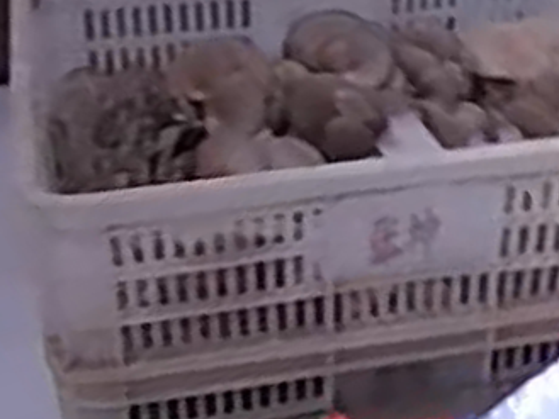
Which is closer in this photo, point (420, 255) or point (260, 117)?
point (420, 255)

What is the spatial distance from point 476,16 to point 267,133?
11.36 inches

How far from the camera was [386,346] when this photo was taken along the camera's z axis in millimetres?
1030

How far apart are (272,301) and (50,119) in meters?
0.312

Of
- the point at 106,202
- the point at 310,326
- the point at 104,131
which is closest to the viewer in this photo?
the point at 106,202

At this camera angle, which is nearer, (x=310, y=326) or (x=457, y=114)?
(x=310, y=326)

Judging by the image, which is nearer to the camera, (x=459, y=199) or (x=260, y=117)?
(x=459, y=199)

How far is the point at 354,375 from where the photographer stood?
1.041 meters

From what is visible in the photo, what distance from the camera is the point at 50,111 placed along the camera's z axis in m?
1.165

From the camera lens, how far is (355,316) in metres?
1.014

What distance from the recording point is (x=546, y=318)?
41.12 inches

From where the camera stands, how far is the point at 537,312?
104.2 centimetres

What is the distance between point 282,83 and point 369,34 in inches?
4.39

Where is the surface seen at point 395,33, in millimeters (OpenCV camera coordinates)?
(114, -175, 1242)

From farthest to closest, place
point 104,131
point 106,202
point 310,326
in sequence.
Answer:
point 104,131 > point 310,326 > point 106,202

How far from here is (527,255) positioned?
101.5 cm

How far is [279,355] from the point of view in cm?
102.1

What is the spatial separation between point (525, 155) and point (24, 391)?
1385mm

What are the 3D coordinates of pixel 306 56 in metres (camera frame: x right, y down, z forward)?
(0.026, -0.147, 1.211)

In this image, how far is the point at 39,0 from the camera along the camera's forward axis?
3.917 feet

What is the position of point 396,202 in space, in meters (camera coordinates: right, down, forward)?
(0.089, -0.005, 0.960)

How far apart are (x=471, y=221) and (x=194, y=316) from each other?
0.228 metres

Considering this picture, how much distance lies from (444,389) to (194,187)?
293 mm
